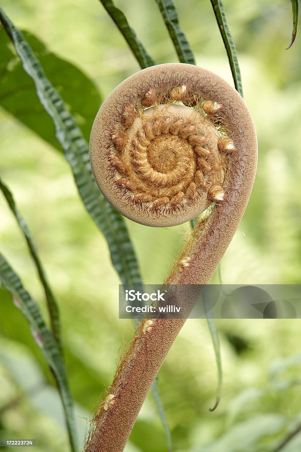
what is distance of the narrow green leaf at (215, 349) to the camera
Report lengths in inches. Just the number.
9.1

